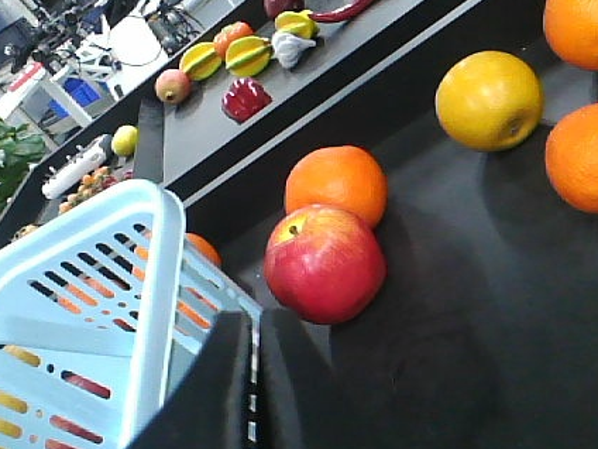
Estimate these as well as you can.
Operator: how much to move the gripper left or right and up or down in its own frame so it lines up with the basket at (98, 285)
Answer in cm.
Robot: 10.1 cm to the left, 15.8 cm down
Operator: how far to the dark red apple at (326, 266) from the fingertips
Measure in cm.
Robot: 40.4 cm
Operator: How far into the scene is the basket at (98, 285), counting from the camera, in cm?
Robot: 47.3 cm
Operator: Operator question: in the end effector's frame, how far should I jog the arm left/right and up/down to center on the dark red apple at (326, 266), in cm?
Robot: 5.8 cm to the right, 16.8 cm down
